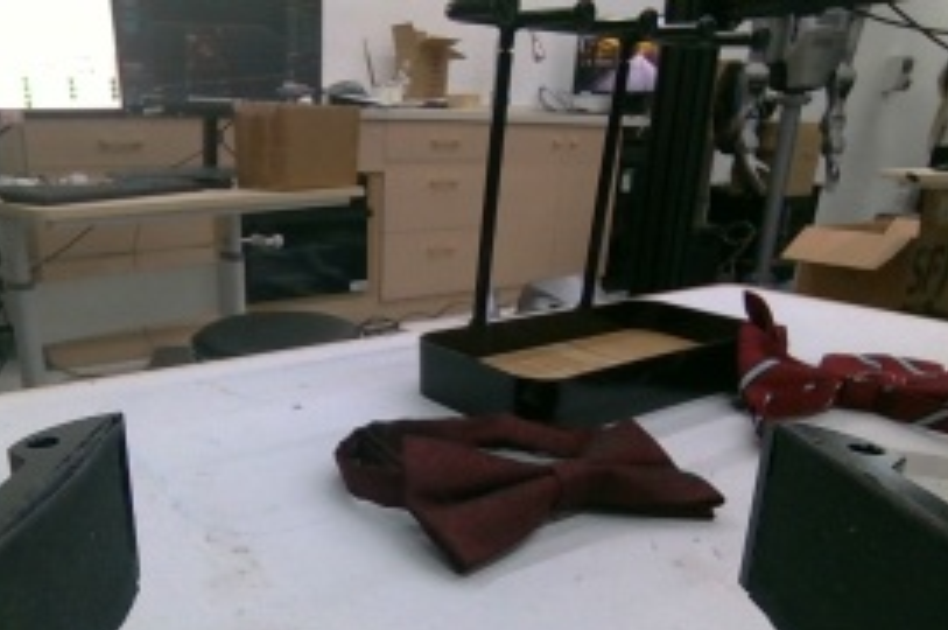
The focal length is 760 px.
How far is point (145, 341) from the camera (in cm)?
251.3
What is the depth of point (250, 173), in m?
1.71
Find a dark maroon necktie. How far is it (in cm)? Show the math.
Pixel: (418, 463)
Edges: (360, 500), (706, 482)
Span in pixels = √((706 - 360)² + (500 - 482)²) = 346 px
Actual span ≈ 13.3 cm
Distance = focal length × actual span / span in pixels = 760 × 13.3 / 346 = 29.2 cm
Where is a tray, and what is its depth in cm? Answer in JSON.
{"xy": [491, 376], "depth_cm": 36.0}
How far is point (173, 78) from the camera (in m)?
1.79
